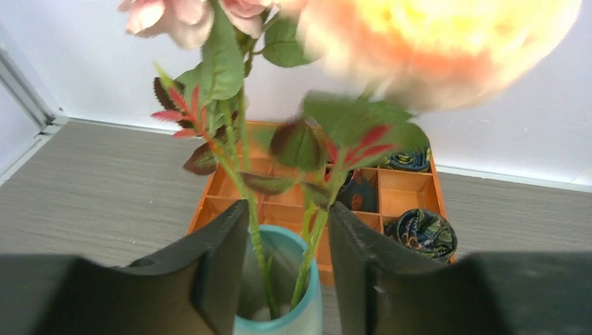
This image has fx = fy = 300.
> how far ahead of the gripper tips is the rose at (179, 17) along its axis
In millimetres, please. Tell me briefly.
I'd say 42 mm.
> The rose at (179, 17) — left of the gripper or not?
Yes
> Compute the distance from the fingertips to the vase at (301, 320). In millimetres, please. Tell me briefly.
approx 80 mm
